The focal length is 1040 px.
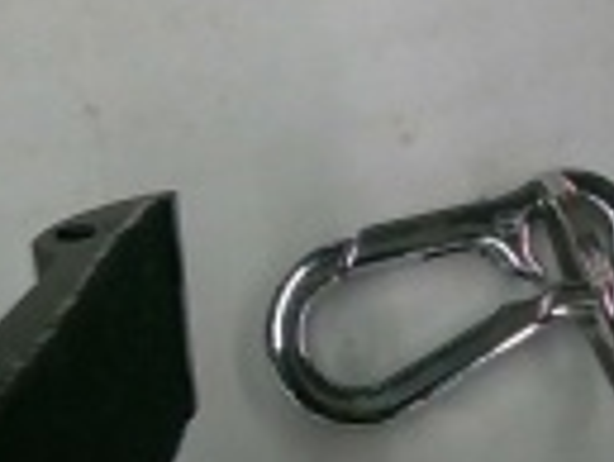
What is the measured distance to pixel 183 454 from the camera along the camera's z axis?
132mm

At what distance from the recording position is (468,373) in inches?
5.11

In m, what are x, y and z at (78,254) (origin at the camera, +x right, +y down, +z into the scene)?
(-0.018, 0.002, 0.084)

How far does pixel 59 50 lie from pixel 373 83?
0.04 metres

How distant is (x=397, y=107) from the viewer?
5.51 inches

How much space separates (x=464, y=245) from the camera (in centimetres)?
13.1

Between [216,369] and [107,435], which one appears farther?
[216,369]

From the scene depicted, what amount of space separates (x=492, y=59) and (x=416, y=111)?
1.3 cm

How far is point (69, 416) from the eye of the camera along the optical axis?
7.5 centimetres

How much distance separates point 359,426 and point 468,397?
0.01m

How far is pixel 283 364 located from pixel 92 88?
4.6cm

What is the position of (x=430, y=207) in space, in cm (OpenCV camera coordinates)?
(1.7, -0.3, 13.6)

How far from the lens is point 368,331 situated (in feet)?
0.44

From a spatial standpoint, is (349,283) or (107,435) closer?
(107,435)

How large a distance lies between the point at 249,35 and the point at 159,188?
0.080ft

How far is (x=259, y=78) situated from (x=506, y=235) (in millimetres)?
40

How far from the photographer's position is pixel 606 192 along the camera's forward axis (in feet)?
0.42

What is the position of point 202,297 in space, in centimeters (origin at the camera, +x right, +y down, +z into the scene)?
(-1.3, 0.9, 13.6)

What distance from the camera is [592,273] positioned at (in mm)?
125

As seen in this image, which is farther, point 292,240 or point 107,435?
point 292,240

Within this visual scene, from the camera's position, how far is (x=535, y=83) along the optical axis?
139 millimetres
